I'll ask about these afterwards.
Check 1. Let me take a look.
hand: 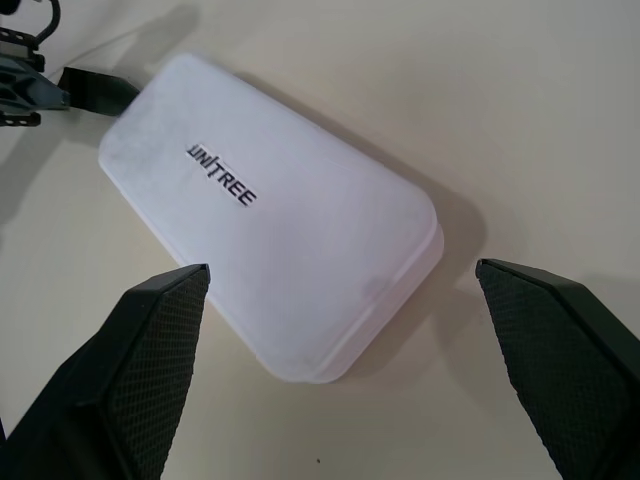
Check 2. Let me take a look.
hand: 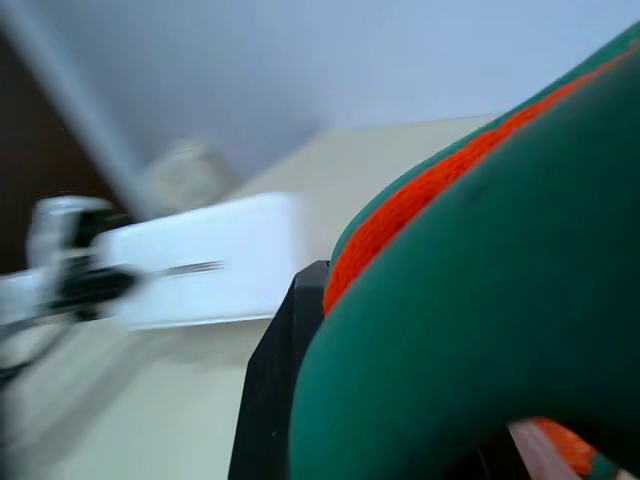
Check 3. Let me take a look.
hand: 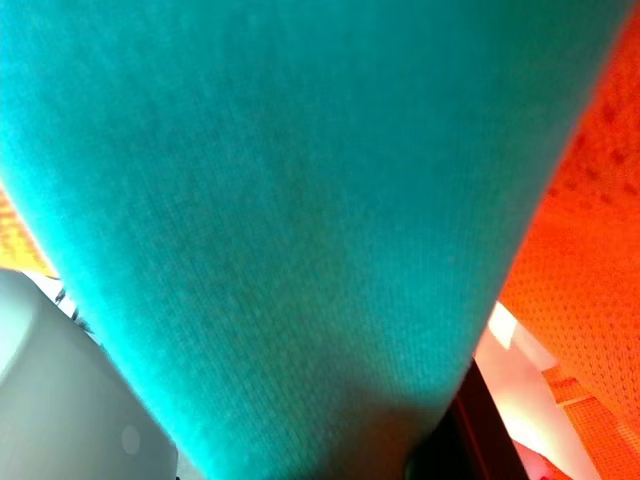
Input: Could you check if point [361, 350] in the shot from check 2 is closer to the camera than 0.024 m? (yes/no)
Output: No.
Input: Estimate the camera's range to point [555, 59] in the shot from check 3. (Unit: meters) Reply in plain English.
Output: It's roughly 0.048 m from the lens.
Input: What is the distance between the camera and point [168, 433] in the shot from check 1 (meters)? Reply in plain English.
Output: The depth is 0.074 m.
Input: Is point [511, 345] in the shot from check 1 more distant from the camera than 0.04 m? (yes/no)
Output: Yes.
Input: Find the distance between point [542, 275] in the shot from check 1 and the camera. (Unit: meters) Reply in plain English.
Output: The depth is 0.080 m.
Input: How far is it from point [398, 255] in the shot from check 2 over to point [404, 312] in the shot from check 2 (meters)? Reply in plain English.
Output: Estimated: 0.010 m.
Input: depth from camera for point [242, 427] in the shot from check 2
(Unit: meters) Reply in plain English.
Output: I'd say 0.065 m.
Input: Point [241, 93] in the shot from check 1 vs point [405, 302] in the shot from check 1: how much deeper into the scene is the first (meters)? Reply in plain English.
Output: Estimated 0.041 m.
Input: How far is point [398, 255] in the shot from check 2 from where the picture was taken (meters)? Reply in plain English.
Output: 0.063 m, roughly.
